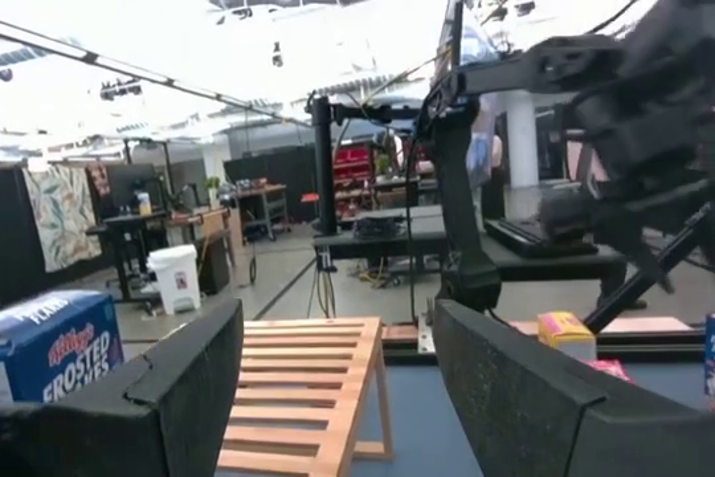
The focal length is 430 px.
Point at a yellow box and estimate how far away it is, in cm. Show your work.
Position in the image: (566, 335)
Endpoints: (538, 319), (595, 346)
Size in pixels = sqrt((595 - 538)^2 + (346 - 319)^2) = 63 px
True size ≈ 7.1 cm
Depth = focal length * true size / size in pixels = 430 * 7.1 / 63 = 48.5 cm
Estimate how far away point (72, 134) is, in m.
5.432
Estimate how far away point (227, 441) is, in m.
0.291
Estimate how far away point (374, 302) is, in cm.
342.0
